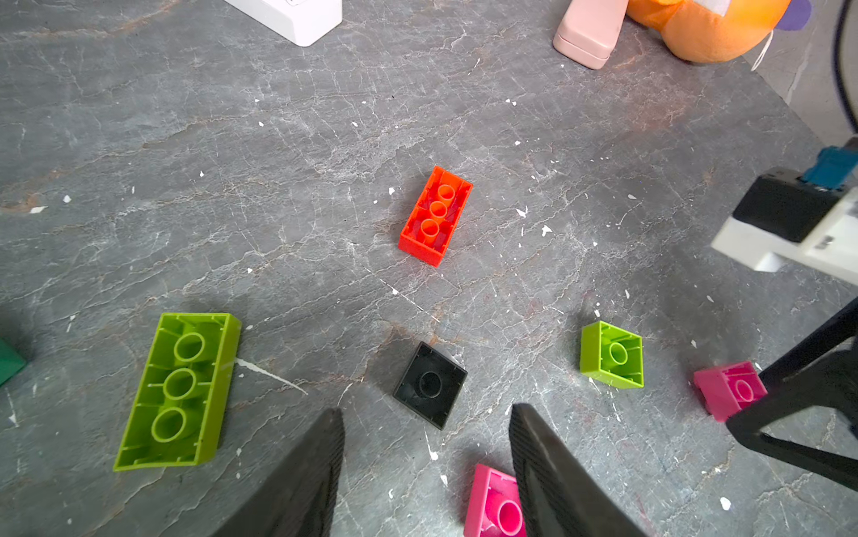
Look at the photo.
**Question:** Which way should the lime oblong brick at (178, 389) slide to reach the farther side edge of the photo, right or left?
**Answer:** Right.

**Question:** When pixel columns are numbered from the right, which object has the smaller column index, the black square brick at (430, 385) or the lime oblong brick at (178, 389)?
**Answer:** The black square brick.

